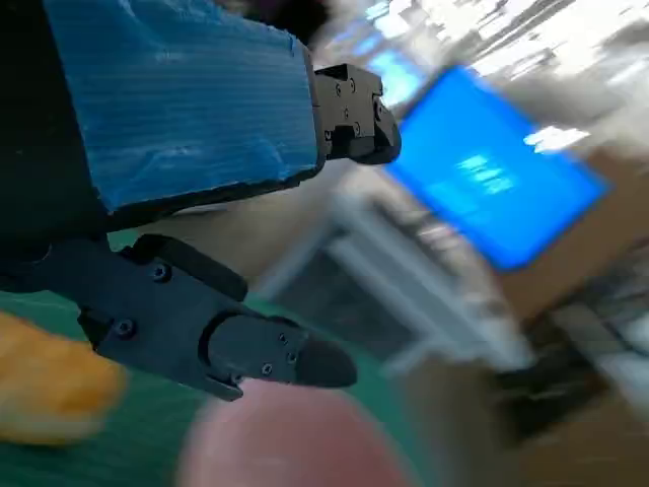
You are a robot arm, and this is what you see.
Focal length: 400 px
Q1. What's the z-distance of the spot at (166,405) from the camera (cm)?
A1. 31.3 cm.

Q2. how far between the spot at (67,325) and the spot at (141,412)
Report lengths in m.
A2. 0.089 m.

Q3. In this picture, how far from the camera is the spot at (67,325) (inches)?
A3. 12.0 in.

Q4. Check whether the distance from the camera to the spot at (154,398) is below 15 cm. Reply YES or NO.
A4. NO.

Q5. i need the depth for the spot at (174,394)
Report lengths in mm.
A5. 326 mm.

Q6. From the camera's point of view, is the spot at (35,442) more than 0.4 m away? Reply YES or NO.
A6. NO.

